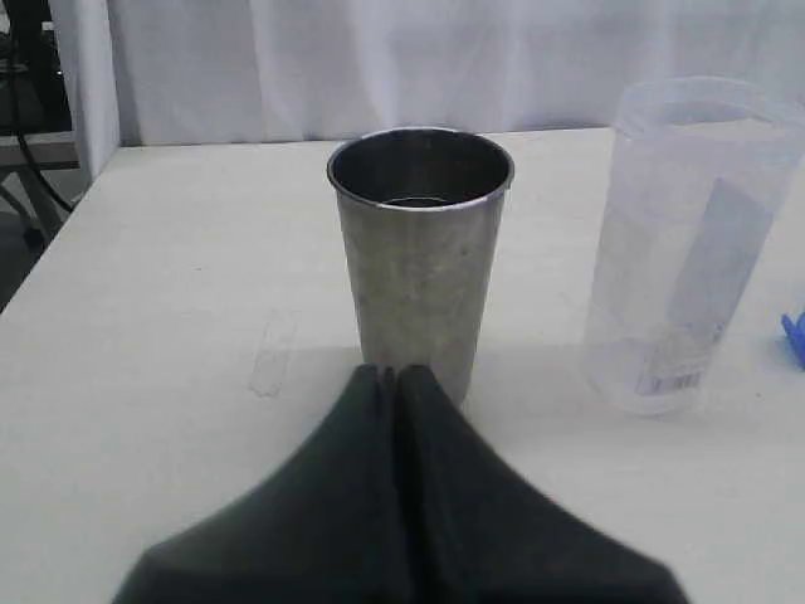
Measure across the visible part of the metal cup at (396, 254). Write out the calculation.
Actual span ≈ 7.4 cm
Edge pixels: (345, 243), (490, 274)
Span in pixels = √((490 − 345)² + (274 − 243)²) = 148 px
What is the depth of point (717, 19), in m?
0.637
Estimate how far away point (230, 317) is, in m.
0.426
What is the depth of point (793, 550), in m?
0.283
